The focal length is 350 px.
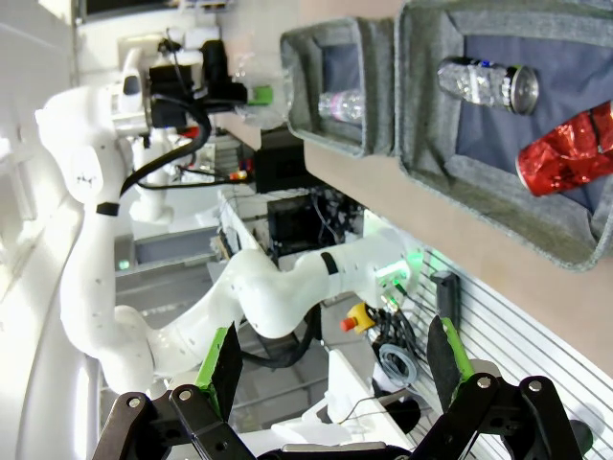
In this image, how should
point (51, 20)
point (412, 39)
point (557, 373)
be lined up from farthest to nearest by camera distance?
point (51, 20), point (557, 373), point (412, 39)

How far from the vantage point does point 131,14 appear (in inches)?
128.95

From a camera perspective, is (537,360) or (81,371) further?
(81,371)

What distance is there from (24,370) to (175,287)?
2.467 m

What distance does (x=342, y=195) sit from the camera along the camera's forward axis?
2.634m

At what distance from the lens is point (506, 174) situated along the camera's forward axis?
353 mm

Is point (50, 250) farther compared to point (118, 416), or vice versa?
point (50, 250)

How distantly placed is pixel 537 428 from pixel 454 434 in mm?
29

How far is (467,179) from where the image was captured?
0.405 m

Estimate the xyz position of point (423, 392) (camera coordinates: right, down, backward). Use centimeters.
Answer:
(30.9, 40.7, -83.2)

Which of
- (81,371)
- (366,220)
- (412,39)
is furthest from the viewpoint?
(81,371)

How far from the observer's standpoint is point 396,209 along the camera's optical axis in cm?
58.2

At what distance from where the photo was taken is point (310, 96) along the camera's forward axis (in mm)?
707

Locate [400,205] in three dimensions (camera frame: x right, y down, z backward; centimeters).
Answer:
(15.6, -5.3, -56.8)

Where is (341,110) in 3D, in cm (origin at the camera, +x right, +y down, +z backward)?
(5.9, -21.5, -56.8)

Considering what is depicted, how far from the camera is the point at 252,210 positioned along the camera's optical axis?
10.167ft

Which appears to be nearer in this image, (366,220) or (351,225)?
(366,220)

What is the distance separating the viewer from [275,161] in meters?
1.804

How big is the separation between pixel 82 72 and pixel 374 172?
179.22 inches

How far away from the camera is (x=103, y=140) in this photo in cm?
42.3

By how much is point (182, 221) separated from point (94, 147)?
12.224 feet

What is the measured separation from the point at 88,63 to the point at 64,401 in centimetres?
381.7

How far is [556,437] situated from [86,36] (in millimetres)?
4911
